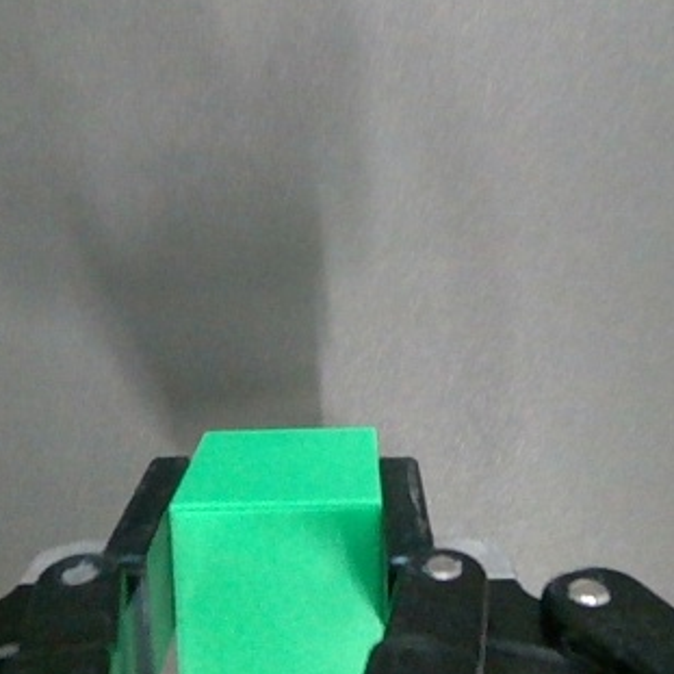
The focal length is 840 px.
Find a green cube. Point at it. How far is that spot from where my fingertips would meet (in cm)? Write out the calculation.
Where the fingertips would meet: at (285, 543), depth: about 16.4 cm
Green cube: at (276, 510), depth: about 12.8 cm
Forward = object depth - fingertip depth = 12.8 - 16.4 = -3.6 cm
Right of the fingertips: about 0.1 cm
Down from the fingertips: about -1.9 cm
Straight-line distance = sqrt(forward^2 + right^2 + down^2) = sqrt((-3.6)^2 + 0.1^2 + (-1.9)^2) = 4.1 cm
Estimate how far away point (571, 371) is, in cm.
20.7
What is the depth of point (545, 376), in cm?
20.6
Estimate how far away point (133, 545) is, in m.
0.128
